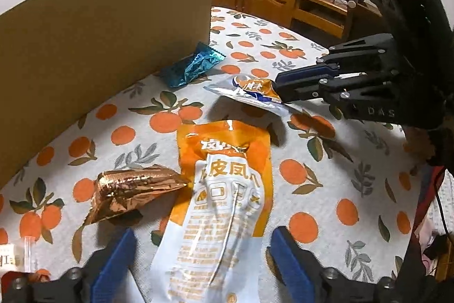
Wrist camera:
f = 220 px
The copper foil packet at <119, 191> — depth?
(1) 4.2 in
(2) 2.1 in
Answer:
(1) 4.2 in
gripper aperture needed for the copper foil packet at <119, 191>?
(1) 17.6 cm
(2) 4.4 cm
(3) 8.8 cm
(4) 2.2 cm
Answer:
(4) 2.2 cm
